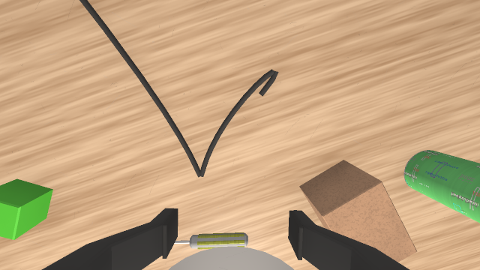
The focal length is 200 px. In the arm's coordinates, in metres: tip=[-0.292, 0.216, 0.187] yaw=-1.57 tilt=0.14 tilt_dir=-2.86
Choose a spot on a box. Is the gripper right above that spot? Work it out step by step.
Box: at (358, 209)
Spot straight below the gripper: (231, 163)
Offset right in the picture: about 0.119 m
Offset up in the picture: about -0.022 m
Picture right, in the arm's axes = (cos(yaw), sin(yaw)) = (cos(-1.57), sin(-1.57)) = (0.001, -1.000)
Picture up, in the arm's axes = (-sin(yaw), cos(yaw)) = (1.000, 0.001)
Move = offset right * picture right + offset up * picture up = 0.119 * (0.001, -1.000) + (-0.022) * (1.000, 0.001) = (-0.022, -0.119) m
New position = tip + move = (-0.292, 0.216) + (-0.022, -0.119) = (-0.314, 0.097) m
Distance to move = sqrt((-0.022)^2 + (-0.119)^2) = 0.121 m
Lined up (within 0.02 m)? 0.121 >= 0.02, so no
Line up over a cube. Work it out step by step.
Cube: at (22, 207)
Spot straight below the gripper: (231, 163)
Offset right in the picture: about -0.205 m
Offset up in the picture: about -0.035 m
Picture right, in the arm's axes = (cos(yaw), sin(yaw)) = (cos(-1.57), sin(-1.57)) = (0.001, -1.000)
Picture up, in the arm's axes = (-sin(yaw), cos(yaw)) = (1.000, 0.001)
Move = offset right * picture right + offset up * picture up = -0.205 * (0.001, -1.000) + (-0.035) * (1.000, 0.001) = (-0.035, 0.205) m
New position = tip + move = (-0.292, 0.216) + (-0.035, 0.205) = (-0.327, 0.421) m
Distance to move = sqrt((-0.035)^2 + 0.205^2) = 0.208 m
Lined up to begin with (within 0.02 m)? 0.208 >= 0.02, so no
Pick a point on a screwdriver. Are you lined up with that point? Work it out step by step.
Screwdriver: at (217, 240)
Spot straight below the gripper: (231, 163)
Offset right in the picture: about -0.015 m
Offset up in the picture: about -0.093 m
Picture right, in the arm's axes = (cos(yaw), sin(yaw)) = (cos(-1.57), sin(-1.57)) = (0.001, -1.000)
Picture up, in the arm's axes = (-sin(yaw), cos(yaw)) = (1.000, 0.001)
Move = offset right * picture right + offset up * picture up = -0.015 * (0.001, -1.000) + (-0.093) * (1.000, 0.001) = (-0.093, 0.015) m
New position = tip + move = (-0.292, 0.216) + (-0.093, 0.015) = (-0.385, 0.231) m
Distance to move = sqrt((-0.093)^2 + 0.015^2) = 0.094 m
Lined up (within 0.02 m)? 0.094 >= 0.02, so no
